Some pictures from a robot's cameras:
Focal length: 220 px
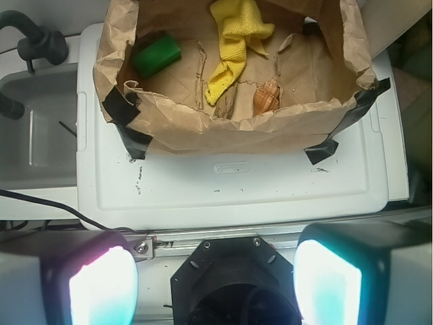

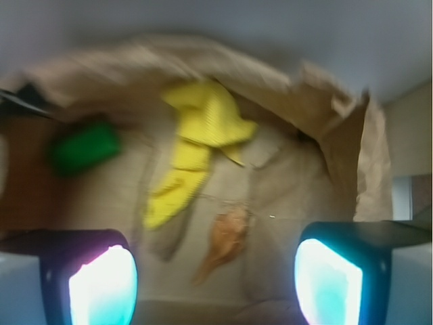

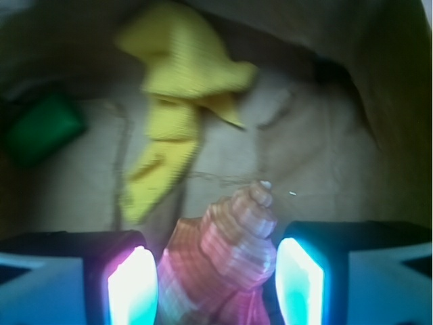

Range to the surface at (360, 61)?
0.097 m
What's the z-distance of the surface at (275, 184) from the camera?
0.153 m
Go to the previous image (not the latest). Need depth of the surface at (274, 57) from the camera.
0.158 m
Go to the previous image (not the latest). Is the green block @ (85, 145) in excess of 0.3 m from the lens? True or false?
False
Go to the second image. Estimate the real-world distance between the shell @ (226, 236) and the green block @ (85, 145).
0.150 m
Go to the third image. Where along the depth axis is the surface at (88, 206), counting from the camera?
0.163 m
